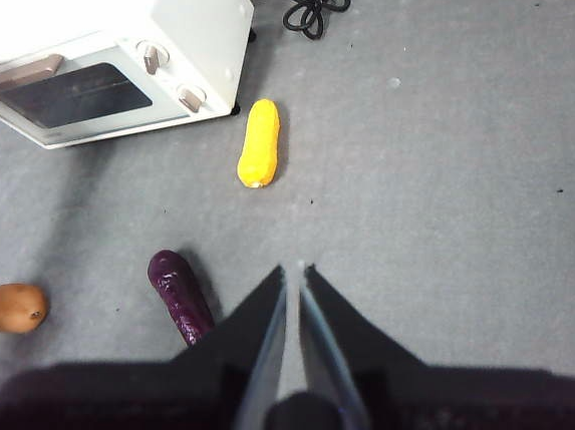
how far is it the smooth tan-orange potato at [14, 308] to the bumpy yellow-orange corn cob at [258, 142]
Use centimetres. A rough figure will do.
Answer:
The distance is about 37 centimetres.
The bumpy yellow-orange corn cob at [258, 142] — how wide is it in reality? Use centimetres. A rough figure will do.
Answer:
I'd put it at 4 centimetres.
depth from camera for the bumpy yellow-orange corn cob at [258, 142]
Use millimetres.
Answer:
It's 551 millimetres away.
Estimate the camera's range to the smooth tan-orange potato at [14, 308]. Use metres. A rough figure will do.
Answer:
It's about 0.56 metres away.
